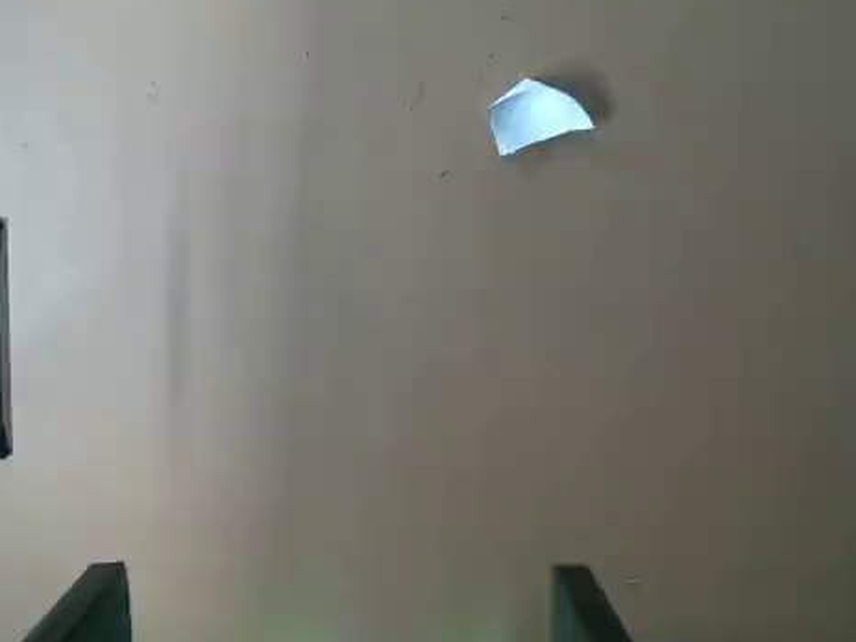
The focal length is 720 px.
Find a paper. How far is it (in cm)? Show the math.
Pixel: (537, 113)
Edges: (491, 125), (574, 99)
Apparent size = √((574 − 491)² + (125 − 99)²) = 87 px
Actual size ≈ 6.1 cm
Distance from the camera = focal length × actual size / apparent size = 720 × 6.1 / 87 = 50.5 cm
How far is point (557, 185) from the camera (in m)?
0.54
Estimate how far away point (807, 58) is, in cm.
50.9
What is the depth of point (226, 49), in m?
0.51
